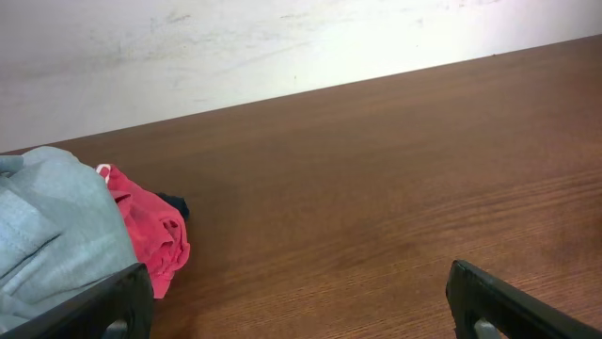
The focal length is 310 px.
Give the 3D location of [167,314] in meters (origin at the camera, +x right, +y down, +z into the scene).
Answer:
(-0.117, 0.126, 0.265)

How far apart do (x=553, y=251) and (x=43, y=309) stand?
0.390 m

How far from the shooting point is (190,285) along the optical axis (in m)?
0.285

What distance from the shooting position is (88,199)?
212 millimetres

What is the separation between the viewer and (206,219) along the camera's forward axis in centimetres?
35.5

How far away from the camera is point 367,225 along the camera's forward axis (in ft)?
1.061

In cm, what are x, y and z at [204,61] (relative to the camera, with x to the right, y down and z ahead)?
(-17.7, -19.7, 55.2)

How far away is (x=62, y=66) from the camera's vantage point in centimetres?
50.5

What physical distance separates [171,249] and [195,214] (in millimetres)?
101

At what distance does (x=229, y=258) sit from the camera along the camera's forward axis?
1.009 ft

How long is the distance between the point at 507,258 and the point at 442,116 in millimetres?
273

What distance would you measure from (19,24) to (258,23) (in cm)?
36.4

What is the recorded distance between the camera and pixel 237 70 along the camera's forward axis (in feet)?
1.882

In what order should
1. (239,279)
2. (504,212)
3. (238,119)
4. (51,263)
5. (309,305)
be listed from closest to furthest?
(51,263)
(309,305)
(239,279)
(504,212)
(238,119)

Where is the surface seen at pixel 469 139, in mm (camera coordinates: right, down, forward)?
(236, -43, 427)

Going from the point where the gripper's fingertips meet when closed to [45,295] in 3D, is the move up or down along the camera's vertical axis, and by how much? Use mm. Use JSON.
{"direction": "down", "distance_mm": 38}

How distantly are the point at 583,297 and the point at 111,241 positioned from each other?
35.7cm

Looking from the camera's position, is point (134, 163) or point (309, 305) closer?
point (309, 305)

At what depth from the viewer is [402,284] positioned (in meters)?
0.265

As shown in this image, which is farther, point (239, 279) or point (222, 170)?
point (222, 170)

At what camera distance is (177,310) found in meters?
0.267

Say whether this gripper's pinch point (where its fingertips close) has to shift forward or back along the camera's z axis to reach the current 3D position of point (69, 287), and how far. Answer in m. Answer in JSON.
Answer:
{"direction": "forward", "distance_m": 0.087}

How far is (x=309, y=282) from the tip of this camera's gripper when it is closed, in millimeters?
193

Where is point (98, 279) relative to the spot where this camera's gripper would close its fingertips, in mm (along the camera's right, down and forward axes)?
(-131, 37, 100)

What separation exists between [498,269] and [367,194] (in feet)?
0.482

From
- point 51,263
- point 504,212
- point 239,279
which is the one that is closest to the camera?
point 51,263

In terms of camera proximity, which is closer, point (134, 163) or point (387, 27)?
point (134, 163)
